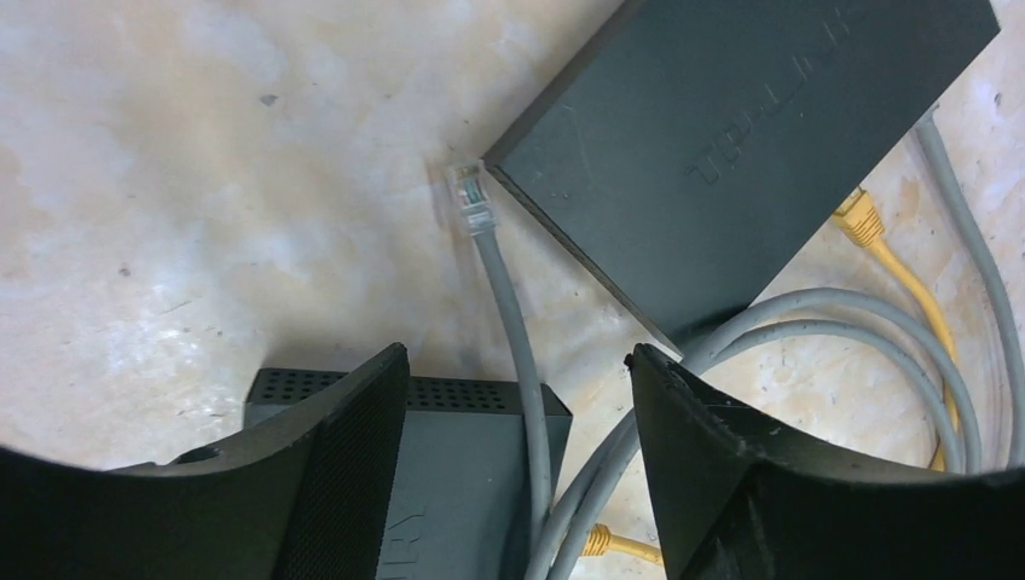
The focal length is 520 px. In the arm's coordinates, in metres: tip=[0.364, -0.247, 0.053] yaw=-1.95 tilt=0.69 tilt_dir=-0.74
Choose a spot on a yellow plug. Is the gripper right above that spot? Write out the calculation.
Yellow plug: at (856, 216)
Going straight down, the gripper lands at: (506, 339)
Error right in the image ≈ 0.139 m
Error up in the image ≈ 0.035 m
Image right, in the arm's axes = (cos(yaw), sin(yaw)) = (cos(-1.95), sin(-1.95)) = (-0.370, -0.929)
Image up, in the arm's axes = (-sin(yaw), cos(yaw)) = (0.929, -0.370)
Move = error right × image right + error up × image up = 0.139 × (-0.370, -0.929) + 0.035 × (0.929, -0.370) = (-0.019, -0.142) m
New position = tip + move = (0.364, -0.247) + (-0.019, -0.142) = (0.345, -0.389) m
Distance to move = √((-0.019)² + (-0.142)²) = 0.143 m
Lined up (within 0.02 m)? 0.143 ≥ 0.02, so no
